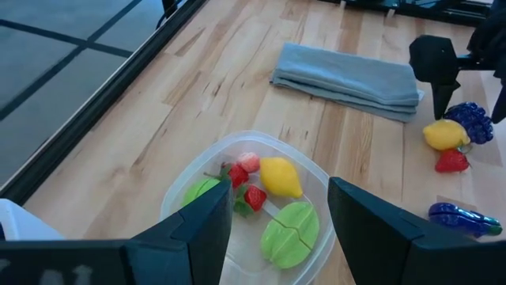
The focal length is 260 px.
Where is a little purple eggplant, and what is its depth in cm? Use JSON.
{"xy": [466, 221], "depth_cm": 28.0}
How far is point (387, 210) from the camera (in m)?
0.07
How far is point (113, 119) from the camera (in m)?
0.39
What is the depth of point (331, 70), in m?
0.44
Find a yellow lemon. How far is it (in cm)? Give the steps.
Location: (278, 171)
Opposite edges: (260, 177), (298, 177)
Size in pixels = 298 - 260 = 38 px
Physical size ≈ 4.4 cm
Distance from the camera = focal length · physical size / size in pixels = 260 · 4.4 / 38 = 30.1 cm
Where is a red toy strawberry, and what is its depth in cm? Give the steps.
Location: (251, 197)
Opposite edges: (237, 194), (261, 208)
Size in pixels = √((261 - 237)² + (208 - 194)²) = 28 px
Physical size ≈ 3.0 cm
Distance from the camera = focal length · physical size / size in pixels = 260 · 3.0 / 28 = 27.9 cm
